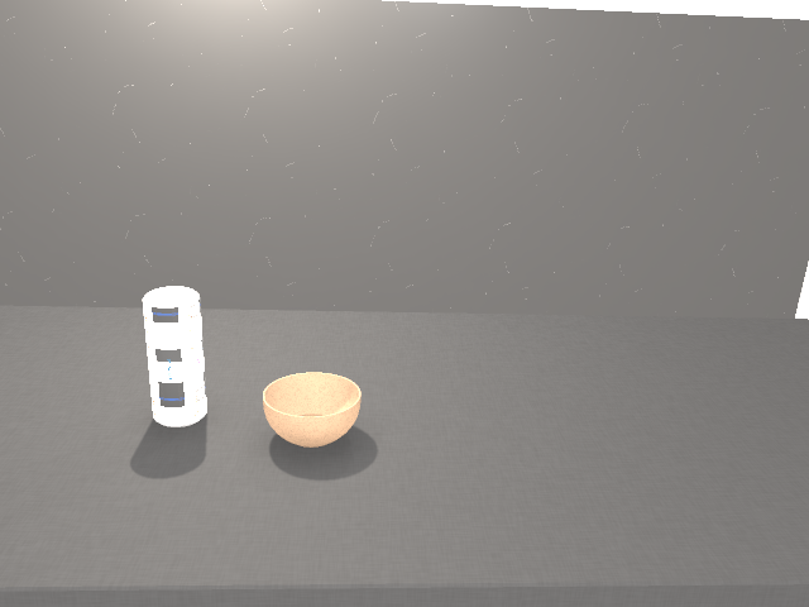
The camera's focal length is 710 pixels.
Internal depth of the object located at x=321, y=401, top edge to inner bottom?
39 mm.
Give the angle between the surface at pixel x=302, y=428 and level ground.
82 deg.
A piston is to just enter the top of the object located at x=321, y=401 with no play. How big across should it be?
91 mm.
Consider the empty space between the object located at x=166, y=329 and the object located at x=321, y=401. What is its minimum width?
68 mm.
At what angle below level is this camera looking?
20 deg.
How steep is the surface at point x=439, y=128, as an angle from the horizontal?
90 deg.
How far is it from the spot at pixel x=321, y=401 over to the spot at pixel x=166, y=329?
173 mm.
